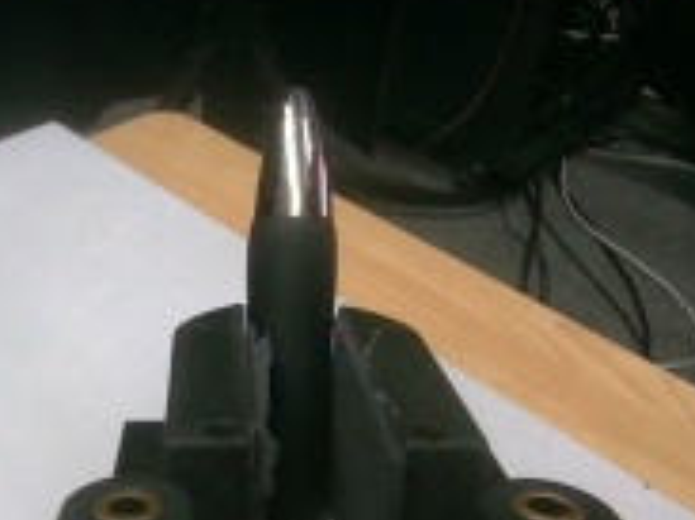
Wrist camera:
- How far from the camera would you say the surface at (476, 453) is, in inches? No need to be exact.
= 3
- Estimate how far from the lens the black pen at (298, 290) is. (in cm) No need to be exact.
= 10
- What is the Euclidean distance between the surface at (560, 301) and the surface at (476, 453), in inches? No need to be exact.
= 58
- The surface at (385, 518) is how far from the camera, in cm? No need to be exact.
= 8
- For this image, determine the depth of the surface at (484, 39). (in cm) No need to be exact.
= 144
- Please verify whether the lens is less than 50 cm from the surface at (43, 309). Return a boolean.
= True
